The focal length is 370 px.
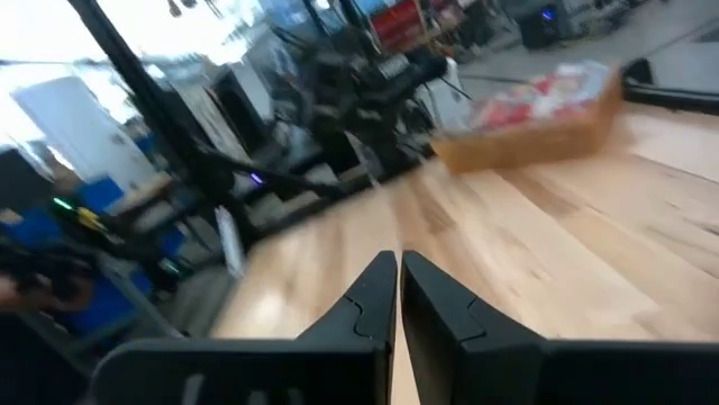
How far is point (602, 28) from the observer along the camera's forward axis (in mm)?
4083

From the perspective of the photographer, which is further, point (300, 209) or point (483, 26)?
point (483, 26)

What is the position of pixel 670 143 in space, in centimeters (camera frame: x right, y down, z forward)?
(37.1, -7.4, 43.6)

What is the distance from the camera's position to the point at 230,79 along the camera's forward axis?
1.87m

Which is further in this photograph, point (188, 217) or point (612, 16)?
point (612, 16)

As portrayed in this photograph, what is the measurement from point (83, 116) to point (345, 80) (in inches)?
167.48

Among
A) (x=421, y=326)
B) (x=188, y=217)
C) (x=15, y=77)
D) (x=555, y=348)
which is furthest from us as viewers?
(x=15, y=77)

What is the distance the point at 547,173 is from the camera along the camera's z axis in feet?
1.67

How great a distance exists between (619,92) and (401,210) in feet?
1.28

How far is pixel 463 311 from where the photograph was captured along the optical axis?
69 millimetres

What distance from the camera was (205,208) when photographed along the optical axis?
0.85 metres

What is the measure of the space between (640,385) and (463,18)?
538.1 cm

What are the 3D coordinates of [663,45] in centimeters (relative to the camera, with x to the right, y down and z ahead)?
(247.1, -131.2, 297.1)

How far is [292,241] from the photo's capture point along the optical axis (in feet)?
2.51

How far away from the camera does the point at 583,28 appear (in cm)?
416.6

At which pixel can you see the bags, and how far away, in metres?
[537,91], 0.590 metres

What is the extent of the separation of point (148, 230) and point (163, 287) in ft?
0.60

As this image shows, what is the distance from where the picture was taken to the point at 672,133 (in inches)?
17.80
